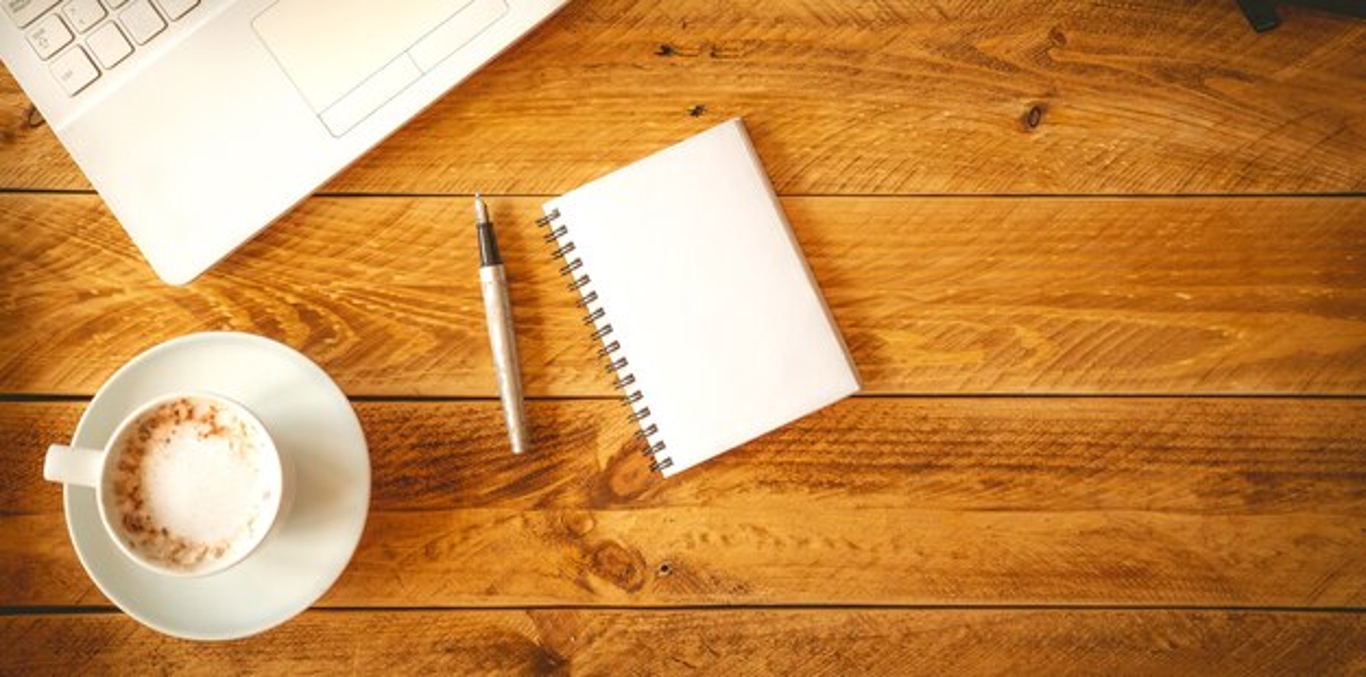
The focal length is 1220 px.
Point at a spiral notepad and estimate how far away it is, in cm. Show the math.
Pixel: (699, 300)
Edge pixels: (638, 164), (764, 431)
Span in pixels = sqrt((764 - 638)**2 + (431 - 164)**2) = 295 px
Actual span ~ 15.2 cm
Depth = focal length * actual span / span in pixels = 1220 * 15.2 / 295 = 62.9 cm
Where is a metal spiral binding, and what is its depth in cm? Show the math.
Pixel: (601, 335)
Edge pixels: (548, 215), (664, 468)
Span in pixels = sqrt((664 - 548)**2 + (468 - 215)**2) = 278 px
Actual span ~ 14.3 cm
Depth = focal length * actual span / span in pixels = 1220 * 14.3 / 278 = 62.8 cm
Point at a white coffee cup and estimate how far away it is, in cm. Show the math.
Pixel: (114, 514)
Edge pixels: (44, 470), (289, 496)
Span in pixels = sqrt((289 - 44)**2 + (496 - 470)**2) = 246 px
Actual span ~ 11.4 cm
Depth = focal length * actual span / span in pixels = 1220 * 11.4 / 246 = 56.5 cm
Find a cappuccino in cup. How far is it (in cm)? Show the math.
Pixel: (182, 483)
Edge pixels: (44, 470), (284, 492)
Span in pixels = sqrt((284 - 44)**2 + (492 - 470)**2) = 241 px
Actual span ~ 11.5 cm
Depth = focal length * actual span / span in pixels = 1220 * 11.5 / 241 = 58.2 cm
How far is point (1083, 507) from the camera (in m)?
0.630
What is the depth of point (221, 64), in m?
0.601
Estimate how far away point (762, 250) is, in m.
0.627
